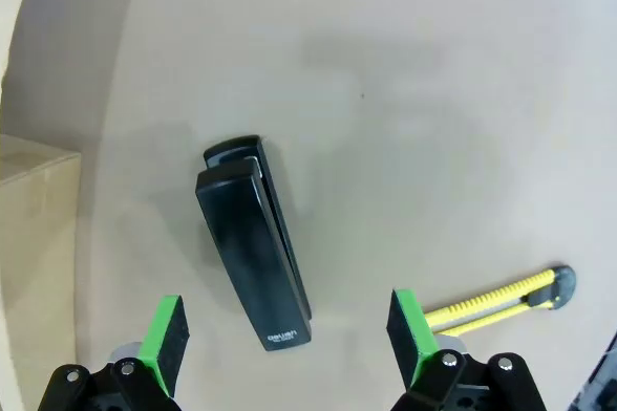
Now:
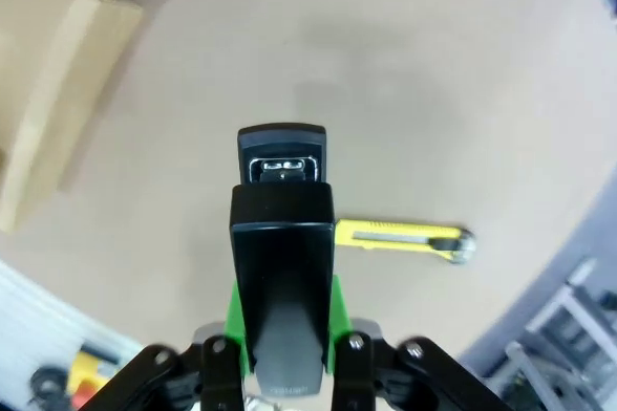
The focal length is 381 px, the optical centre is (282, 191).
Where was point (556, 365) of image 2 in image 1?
out of view
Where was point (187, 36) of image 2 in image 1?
[142, 169]
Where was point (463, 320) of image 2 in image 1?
[579, 355]
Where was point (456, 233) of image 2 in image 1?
[552, 276]
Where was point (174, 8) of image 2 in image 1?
[115, 141]
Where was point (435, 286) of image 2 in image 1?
[542, 339]
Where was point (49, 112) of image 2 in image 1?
[9, 325]
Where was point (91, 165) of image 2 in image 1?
[102, 338]
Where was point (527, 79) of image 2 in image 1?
[575, 54]
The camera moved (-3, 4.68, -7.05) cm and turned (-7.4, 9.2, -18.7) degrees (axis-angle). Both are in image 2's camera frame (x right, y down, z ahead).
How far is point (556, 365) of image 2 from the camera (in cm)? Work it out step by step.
In image 1: out of view, so can't triangulate
Depth by eye ≈ 147.0 cm
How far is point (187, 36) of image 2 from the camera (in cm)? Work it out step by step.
In image 1: (142, 169)
Lens distortion: too large to triangulate
Depth by eye ≈ 26.3 cm
